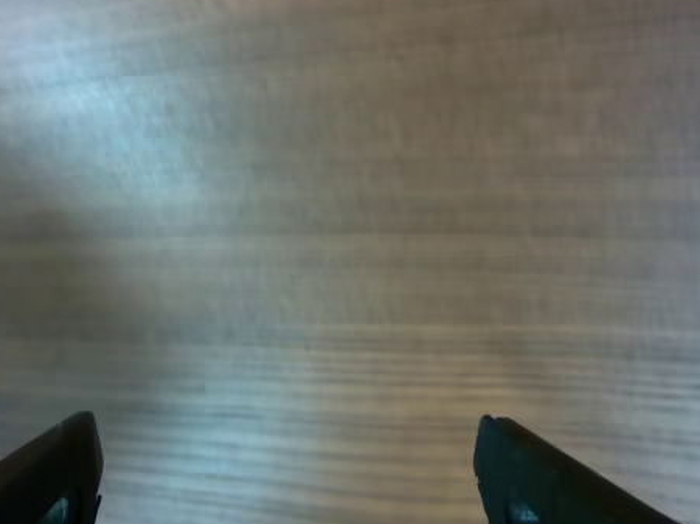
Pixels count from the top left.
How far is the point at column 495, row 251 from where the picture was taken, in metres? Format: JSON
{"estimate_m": 0.181}
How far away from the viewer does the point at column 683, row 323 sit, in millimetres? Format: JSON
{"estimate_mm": 176}
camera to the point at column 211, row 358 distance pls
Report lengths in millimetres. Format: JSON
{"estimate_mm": 211}
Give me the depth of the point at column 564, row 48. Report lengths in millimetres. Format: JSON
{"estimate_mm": 164}
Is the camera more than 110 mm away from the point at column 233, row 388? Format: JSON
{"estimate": true}
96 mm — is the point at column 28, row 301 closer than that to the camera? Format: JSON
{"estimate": false}
